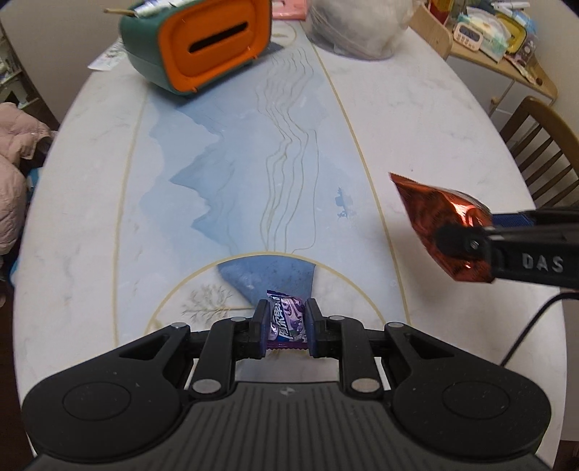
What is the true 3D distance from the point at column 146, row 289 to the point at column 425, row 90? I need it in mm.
approximately 516 mm

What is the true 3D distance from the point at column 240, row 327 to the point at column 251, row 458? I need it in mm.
approximately 67 mm

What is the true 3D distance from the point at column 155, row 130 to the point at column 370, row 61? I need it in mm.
approximately 386 mm

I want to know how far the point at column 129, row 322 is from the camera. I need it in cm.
approximately 22.8 cm

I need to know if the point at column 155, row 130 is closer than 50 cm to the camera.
yes

